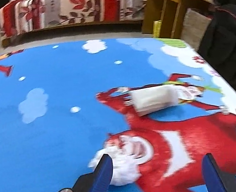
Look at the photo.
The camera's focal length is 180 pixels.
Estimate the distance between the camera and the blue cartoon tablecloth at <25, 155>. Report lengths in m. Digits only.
0.207
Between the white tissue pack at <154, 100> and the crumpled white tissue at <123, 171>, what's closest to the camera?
crumpled white tissue
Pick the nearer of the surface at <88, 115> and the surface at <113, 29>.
surface at <88, 115>
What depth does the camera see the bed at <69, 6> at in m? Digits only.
1.903
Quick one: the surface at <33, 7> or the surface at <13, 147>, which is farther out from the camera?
surface at <33, 7>
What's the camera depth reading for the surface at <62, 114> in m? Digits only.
0.265
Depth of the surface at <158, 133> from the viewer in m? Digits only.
0.237
